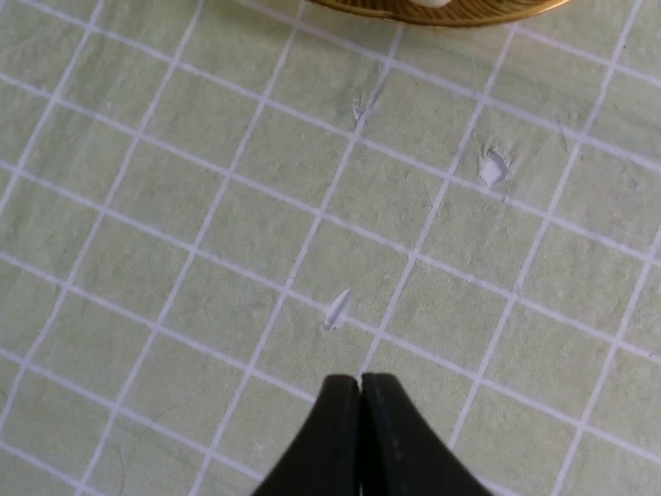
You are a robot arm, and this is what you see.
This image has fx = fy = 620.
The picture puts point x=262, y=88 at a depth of 31.2 cm.
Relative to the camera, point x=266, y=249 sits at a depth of 30.1 cm.
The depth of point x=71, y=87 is 31.9 cm.
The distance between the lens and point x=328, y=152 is 30.5 cm.
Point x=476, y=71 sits 30.3 cm from the camera.
